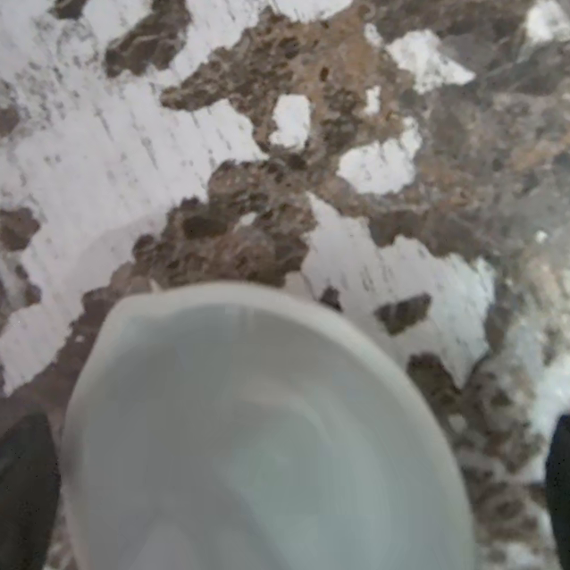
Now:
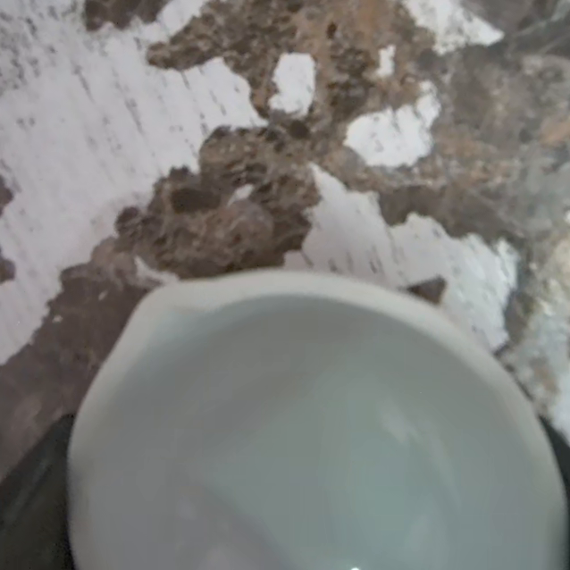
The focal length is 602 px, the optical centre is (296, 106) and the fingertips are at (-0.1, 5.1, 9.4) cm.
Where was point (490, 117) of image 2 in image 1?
[466, 148]
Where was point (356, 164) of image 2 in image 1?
[347, 192]
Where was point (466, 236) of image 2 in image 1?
[448, 255]
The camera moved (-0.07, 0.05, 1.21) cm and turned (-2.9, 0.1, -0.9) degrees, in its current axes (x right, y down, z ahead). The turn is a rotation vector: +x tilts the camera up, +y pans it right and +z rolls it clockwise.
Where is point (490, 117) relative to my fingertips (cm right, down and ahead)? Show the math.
In image 1: (466, 148)
Lens distortion: small
Corrected for the turn = (466, 148) rotated by (2.9, -0.1, 0.9) degrees = (464, 120)
Parallax in x = 464 - 490 = -26 px
Pixels from centre = 464 - 296 = 168 px
Depth = (focal length * move right - pixels from centre * move ahead) / parallax = (602 * (-0.07) - 168 * 1.21) / (-26) = (-42.14 - 203.28) / (-26) = -245.42 / (-26) = 9.4 cm
Right of the camera = (x - centre x) * depth / focal length = (490 - 296) * 9.4 / 602 = 3.0 cm
Down from the camera = (y - centre y) * depth / focal length = (117 - 106) * 9.4 / 602 = 0.2 cm
From the fingertips = (right, down, depth) - fingertips = (3.0, 0.2, 9.4) - (-0.1, 5.1, 9.4) = (3.1, -4.9, 0.0) cm
Between the fingers? no
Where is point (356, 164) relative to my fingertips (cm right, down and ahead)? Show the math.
In image 1: (347, 192)
Lens distortion: small
Corrected for the turn = (347, 192) rotated by (2.9, -0.1, 0.9) degrees = (345, 162)
Parallax in x = 345 - 356 = -11 px
Pixels from centre = 345 - 296 = 49 px
Depth = (focal length * move right - pixels from centre * move ahead) / parallax = (602 * (-0.07) - 49 * 1.21) / (-11) = (-42.14 - 59.29) / (-11) = -101.43 / (-11) = 9.2 cm
Right of the camera = (x - centre x) * depth / focal length = (356 - 296) * 9.2 / 602 = 0.9 cm
Down from the camera = (y - centre y) * depth / focal length = (164 - 106) * 9.2 / 602 = 0.9 cm
From the fingertips = (right, down, depth) - fingertips = (0.9, 0.9, 9.2) - (-0.1, 5.1, 9.4) = (1.0, -4.2, -0.2) cm
Between the fingers? no
